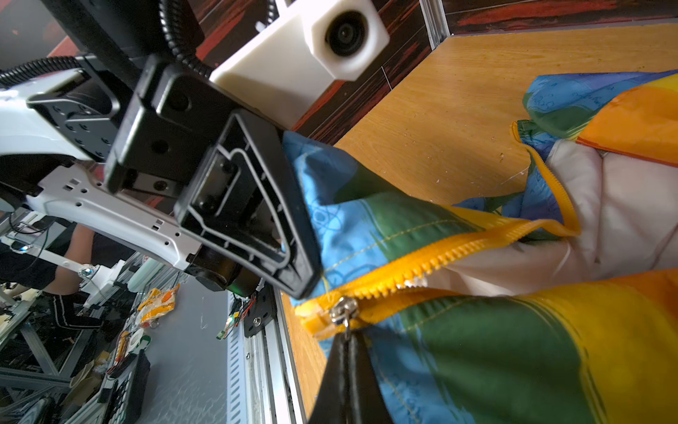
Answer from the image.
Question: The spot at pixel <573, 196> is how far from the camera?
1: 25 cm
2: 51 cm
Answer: 1

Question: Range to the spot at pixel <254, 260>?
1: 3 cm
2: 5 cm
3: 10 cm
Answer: 3

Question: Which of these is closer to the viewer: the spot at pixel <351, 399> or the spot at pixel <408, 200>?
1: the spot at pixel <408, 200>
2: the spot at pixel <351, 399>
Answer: 2

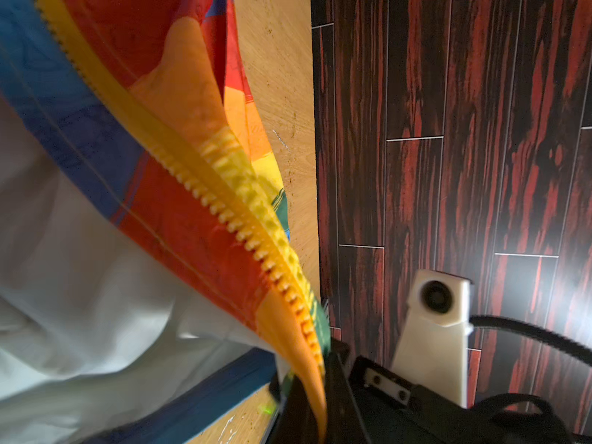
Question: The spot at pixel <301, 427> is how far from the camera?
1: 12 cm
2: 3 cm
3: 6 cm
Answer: 3

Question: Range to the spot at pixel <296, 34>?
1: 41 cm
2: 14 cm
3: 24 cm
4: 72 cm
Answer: 1

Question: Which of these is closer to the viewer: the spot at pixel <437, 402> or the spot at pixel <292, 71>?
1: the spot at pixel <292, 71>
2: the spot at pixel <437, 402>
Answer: 2

